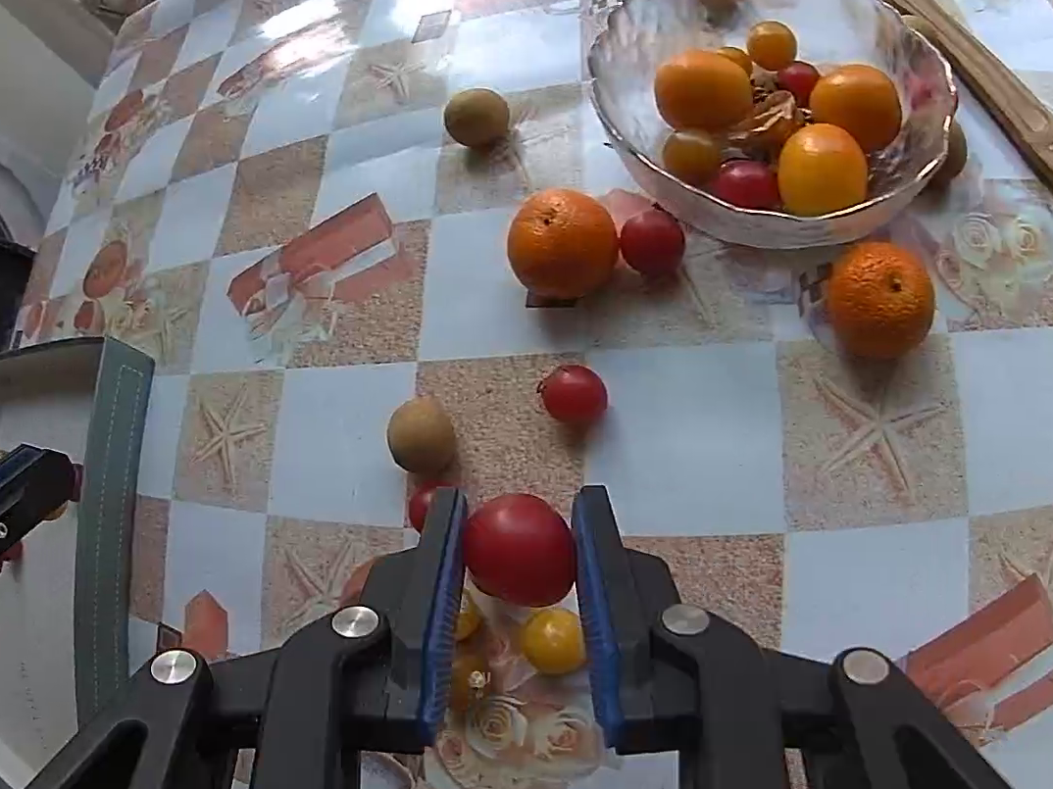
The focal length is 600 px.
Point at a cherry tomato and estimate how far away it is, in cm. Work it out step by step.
Position in the image: (571, 391)
Opposite edges: (557, 367), (591, 423)
Apparent size = √((591 - 557)² + (423 - 367)²) = 66 px
Real size ≈ 2.1 cm
Depth = focal length · real size / apparent size = 600 · 2.1 / 66 = 19.1 cm
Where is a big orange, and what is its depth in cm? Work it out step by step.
Position in the image: (560, 232)
Opposite edges: (507, 244), (618, 244)
Apparent size = 618 - 507 = 111 px
Real size ≈ 3.7 cm
Depth = focal length · real size / apparent size = 600 · 3.7 / 111 = 20.0 cm
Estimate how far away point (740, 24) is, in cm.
21.7
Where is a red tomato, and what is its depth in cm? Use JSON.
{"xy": [517, 537], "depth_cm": 10.7}
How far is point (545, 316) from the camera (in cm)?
22.0
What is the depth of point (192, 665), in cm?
6.1
